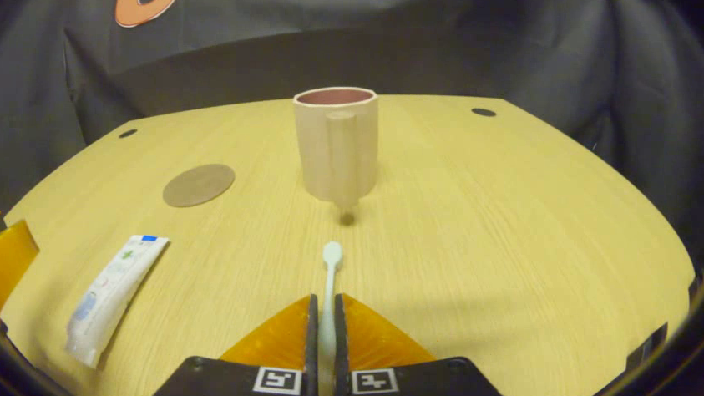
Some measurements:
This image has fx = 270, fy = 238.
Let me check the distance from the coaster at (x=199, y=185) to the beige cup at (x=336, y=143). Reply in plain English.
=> They're about 20.3 cm apart.
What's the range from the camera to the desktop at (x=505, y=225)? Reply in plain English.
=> Somewhere near 21.6 cm.
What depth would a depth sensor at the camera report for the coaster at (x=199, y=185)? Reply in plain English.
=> About 28.5 cm.
